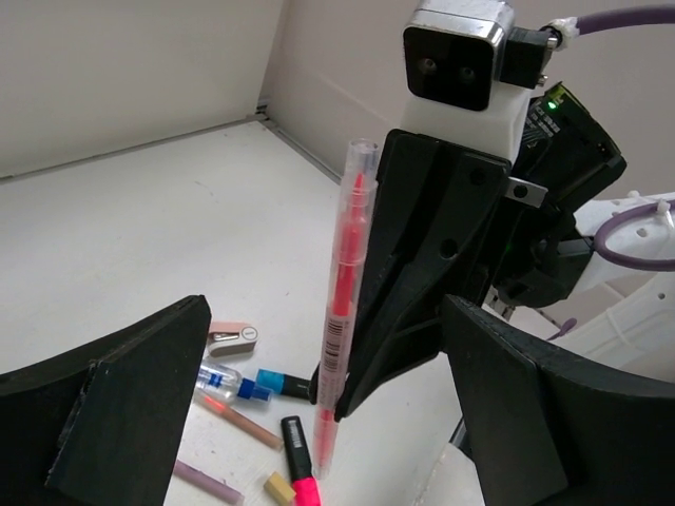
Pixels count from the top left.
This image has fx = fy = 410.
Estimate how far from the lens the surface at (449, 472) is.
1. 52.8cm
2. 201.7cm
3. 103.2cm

1. 52.8cm

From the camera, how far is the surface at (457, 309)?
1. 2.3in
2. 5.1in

2. 5.1in

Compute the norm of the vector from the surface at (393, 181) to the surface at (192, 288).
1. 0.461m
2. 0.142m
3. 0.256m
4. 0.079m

1. 0.461m

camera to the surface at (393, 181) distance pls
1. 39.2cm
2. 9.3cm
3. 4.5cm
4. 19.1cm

4. 19.1cm

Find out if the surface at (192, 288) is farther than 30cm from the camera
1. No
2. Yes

2. Yes

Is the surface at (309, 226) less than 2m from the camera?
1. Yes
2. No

1. Yes

